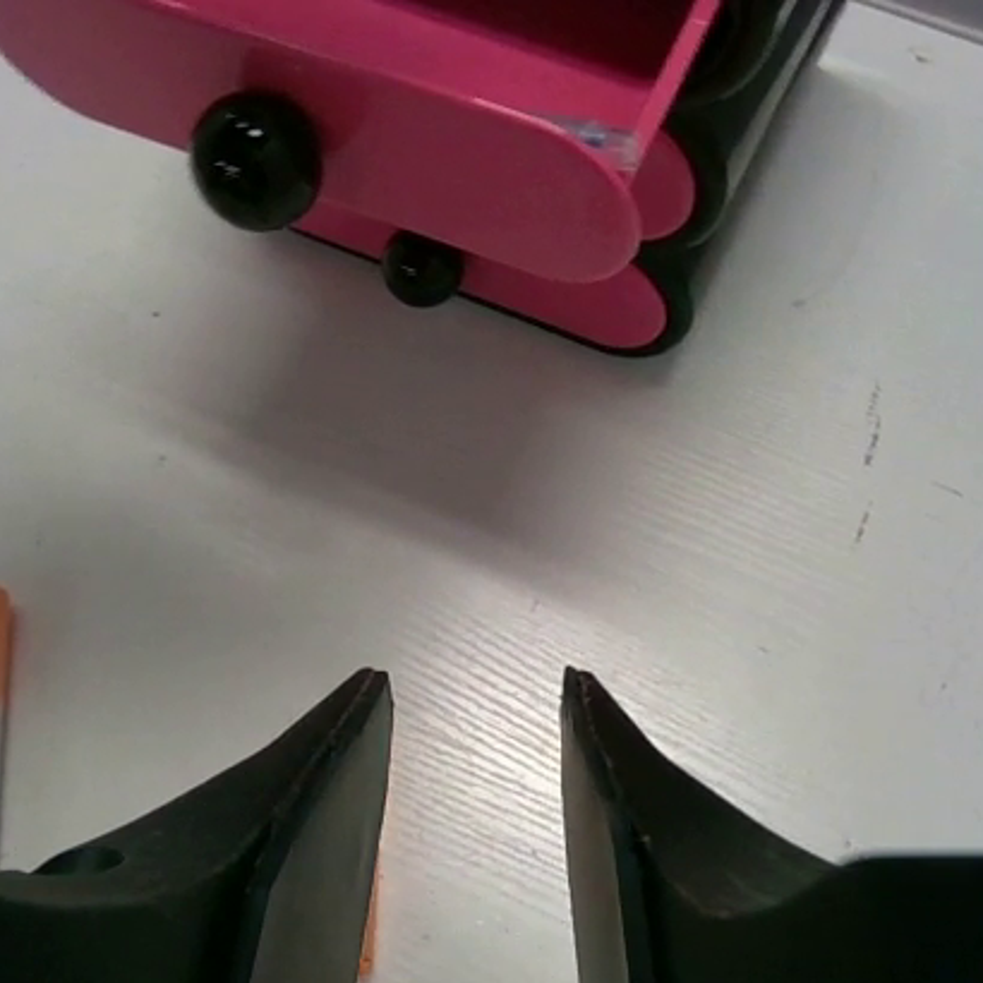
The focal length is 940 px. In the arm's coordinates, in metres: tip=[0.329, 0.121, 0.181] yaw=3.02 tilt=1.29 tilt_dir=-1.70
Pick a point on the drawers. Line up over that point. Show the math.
Drawers: at (468, 169)
Where the gripper would land: (494, 845)
Error right in the picture: about -0.004 m
Error up in the picture: about 0.126 m
Picture right, in the arm's axes = (cos(yaw), sin(yaw)) = (cos(3.02), sin(3.02)) = (-0.993, 0.121)
Picture up, in the arm's axes = (-sin(yaw), cos(yaw)) = (-0.121, -0.993)
Move = error right * picture right + error up * picture up = -0.004 * (-0.993, 0.121) + 0.126 * (-0.121, -0.993) = (-0.011, -0.126) m
Goal = tip + move = (0.329, 0.121) + (-0.011, -0.126) = (0.318, -0.005) m
Length of the move = sqrt((-0.011)^2 + (-0.126)^2) = 0.126 m
Lined up to begin with (within 0.02 m)? 0.126 >= 0.02, so no
